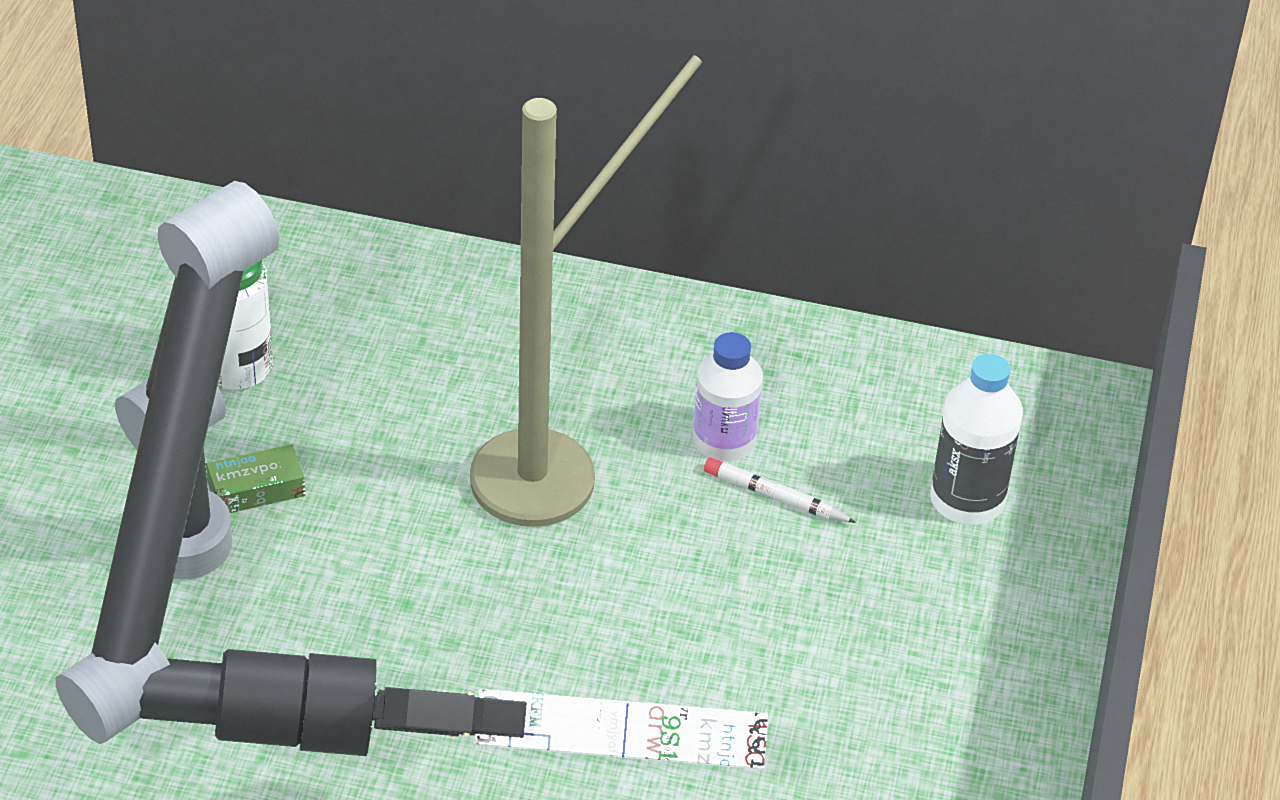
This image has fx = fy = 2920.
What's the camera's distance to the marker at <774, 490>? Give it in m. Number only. 2.37
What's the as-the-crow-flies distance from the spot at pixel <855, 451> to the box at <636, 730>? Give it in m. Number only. 0.47
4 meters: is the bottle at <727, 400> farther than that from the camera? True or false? False.
